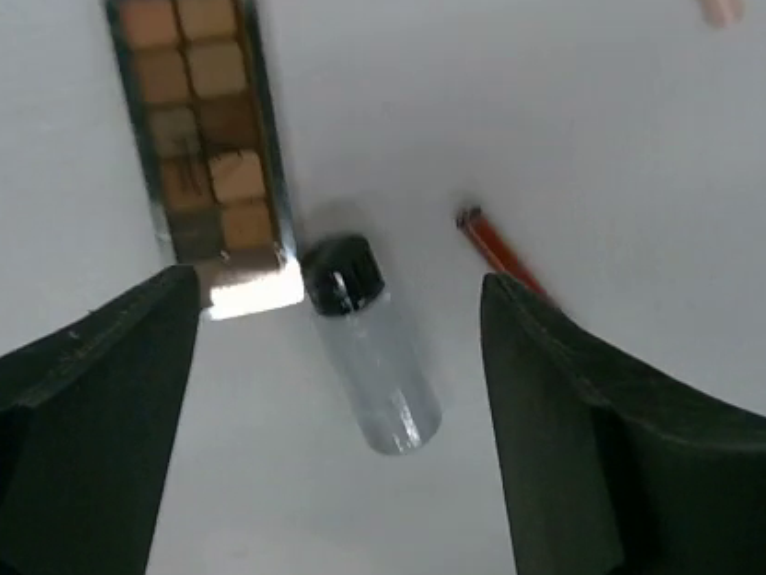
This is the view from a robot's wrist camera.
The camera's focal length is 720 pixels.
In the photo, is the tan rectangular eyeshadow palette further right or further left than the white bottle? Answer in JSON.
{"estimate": "left"}
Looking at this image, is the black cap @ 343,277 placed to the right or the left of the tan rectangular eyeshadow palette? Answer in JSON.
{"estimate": "right"}
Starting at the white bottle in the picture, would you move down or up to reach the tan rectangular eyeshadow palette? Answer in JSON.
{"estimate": "up"}
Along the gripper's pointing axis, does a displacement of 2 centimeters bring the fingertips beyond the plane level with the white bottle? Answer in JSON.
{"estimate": false}
